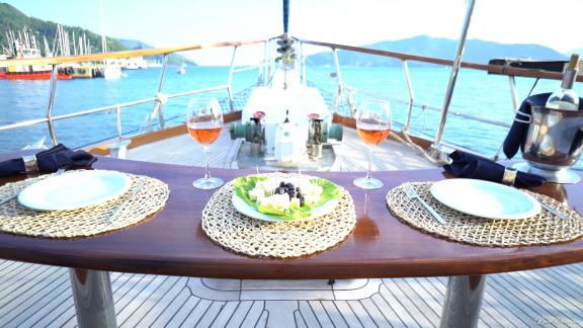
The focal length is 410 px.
the wine bottle in ice bucket range from camera	108.4 cm
the point at <370, 110> camera range	97.1 cm
the blue folded napkin at <487, 170> depth	101.5 cm
the wine glass at <204, 133> depth from viewpoint	95.1 cm
